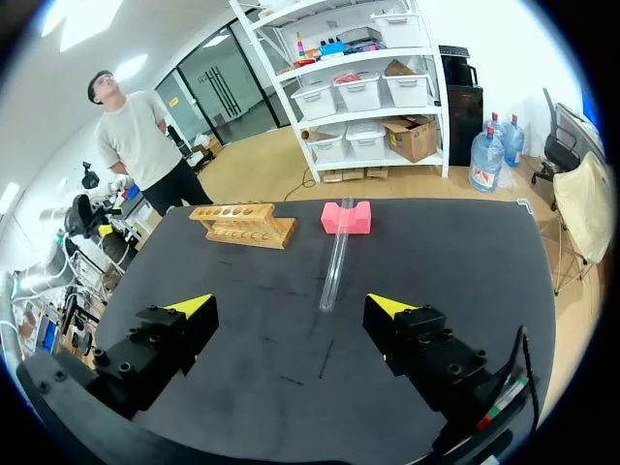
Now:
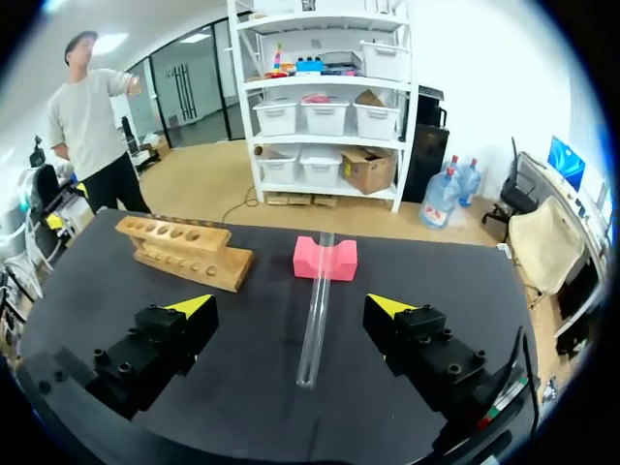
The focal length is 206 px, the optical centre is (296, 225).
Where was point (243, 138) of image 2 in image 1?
[290, 124]
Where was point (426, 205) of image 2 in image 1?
[474, 168]
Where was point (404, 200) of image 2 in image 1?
[452, 164]
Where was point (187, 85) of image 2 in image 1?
[223, 85]
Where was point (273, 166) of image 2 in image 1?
[322, 146]
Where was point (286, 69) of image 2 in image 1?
[312, 54]
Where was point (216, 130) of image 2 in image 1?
[263, 120]
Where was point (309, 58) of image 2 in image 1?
[331, 40]
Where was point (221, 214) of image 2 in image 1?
[282, 197]
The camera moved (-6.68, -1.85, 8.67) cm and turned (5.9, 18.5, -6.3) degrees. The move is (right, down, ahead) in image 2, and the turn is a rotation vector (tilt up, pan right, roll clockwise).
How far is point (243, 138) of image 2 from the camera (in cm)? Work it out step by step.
Same point in image 1: (290, 124)
Lens distortion: too large to triangulate
Depth ≈ 324.8 cm
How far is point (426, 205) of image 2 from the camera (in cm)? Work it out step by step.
Same point in image 1: (474, 168)
Lens distortion: too large to triangulate
Depth ≈ 134.1 cm
